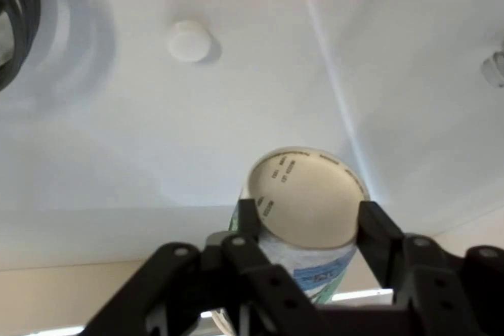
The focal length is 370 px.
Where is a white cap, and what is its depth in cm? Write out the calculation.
Position in the image: (190, 41)
Edges: (167, 41), (213, 41)
Size in pixels = 213 - 167 = 46 px
Real size: about 2.9 cm
Distance from the camera = focal length * real size / size in pixels = 370 * 2.9 / 46 = 23.3 cm
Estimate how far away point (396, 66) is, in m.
0.295
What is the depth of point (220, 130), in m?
0.344
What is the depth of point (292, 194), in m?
0.172
